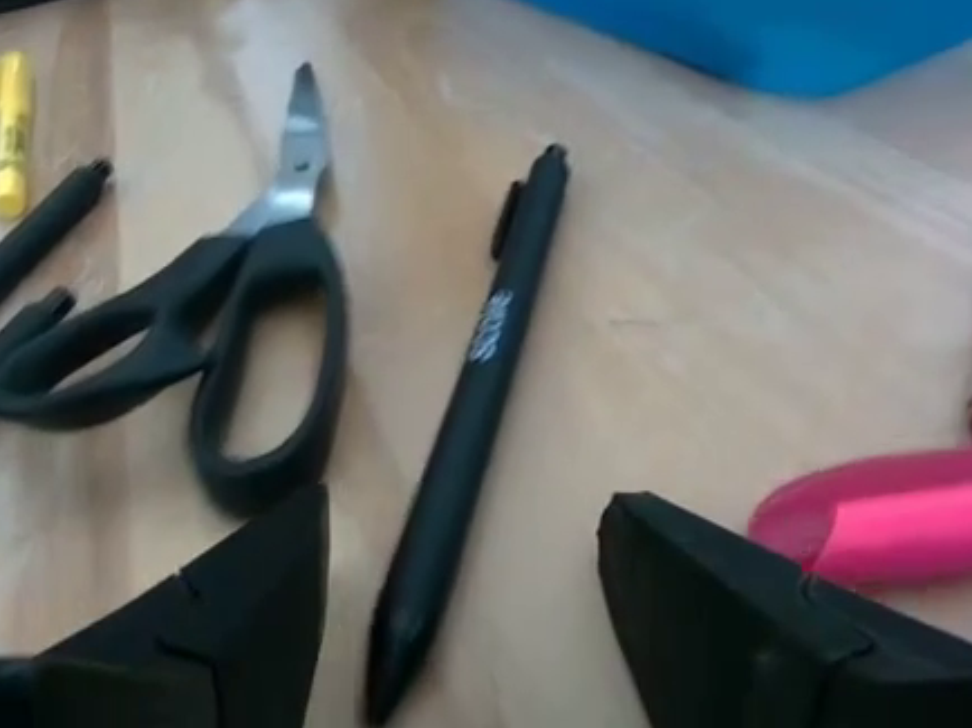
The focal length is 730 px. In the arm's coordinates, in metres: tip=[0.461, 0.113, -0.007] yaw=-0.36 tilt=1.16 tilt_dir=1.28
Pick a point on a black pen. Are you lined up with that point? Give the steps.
Black pen: pixel (471, 406)
Where the gripper would land, going straight down: (466, 508)
Error right in the picture ≈ 0.003 m
Error up in the picture ≈ 0.018 m
Picture right, in the arm's axes = (cos(yaw), sin(yaw)) = (cos(-0.36), sin(-0.36)) = (0.936, -0.352)
Picture up, in the arm's axes = (-sin(yaw), cos(yaw)) = (0.352, 0.936)
Move = error right × picture right + error up × picture up = 0.003 × (0.936, -0.352) + 0.018 × (0.352, 0.936) = (0.009, 0.016) m
Target = tip + move = (0.461, 0.113) + (0.009, 0.016) = (0.470, 0.129) m
Length of the move = √(0.009² + 0.016²) = 0.018 m
Lined up (within 0.02 m)? 0.018 < 0.02, so yes
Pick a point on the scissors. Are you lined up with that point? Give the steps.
Scissors: pixel (234, 337)
Where the gripper would land, going straight down: (466, 508)
Error right in the picture ≈ -0.041 m
Error up in the picture ≈ 0.040 m
Picture right, in the arm's axes = (cos(yaw), sin(yaw)) = (cos(-0.36), sin(-0.36)) = (0.936, -0.352)
Picture up, in the arm's axes = (-sin(yaw), cos(yaw)) = (0.352, 0.936)
Move = error right × picture right + error up × picture up = -0.041 × (0.936, -0.352) + 0.040 × (0.352, 0.936) = (-0.024, 0.052) m
Target = tip + move = (0.461, 0.113) + (-0.024, 0.052) = (0.437, 0.165) m
Length of the move = √((-0.024)² + 0.052²) = 0.057 m
Lined up (within 0.02 m)? 0.057 ≥ 0.02, so no
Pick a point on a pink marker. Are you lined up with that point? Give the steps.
Pink marker: pixel (928, 518)
Where the gripper would land, going straight down: (466, 508)
Error right in the picture ≈ 0.060 m
Error up in the picture ≈ -0.009 m
Picture right, in the arm's axes = (cos(yaw), sin(yaw)) = (cos(-0.36), sin(-0.36)) = (0.936, -0.352)
Picture up, in the arm's axes = (-sin(yaw), cos(yaw)) = (0.352, 0.936)
Move = error right × picture right + error up × picture up = 0.060 × (0.936, -0.352) + (-0.009) × (0.352, 0.936) = (0.053, -0.030) m
Target = tip + move = (0.461, 0.113) + (0.053, -0.030) = (0.514, 0.083) m
Length of the move = √(0.053² + (-0.030)²) = 0.061 m
Lined up (within 0.02 m)? 0.061 ≥ 0.02, so no
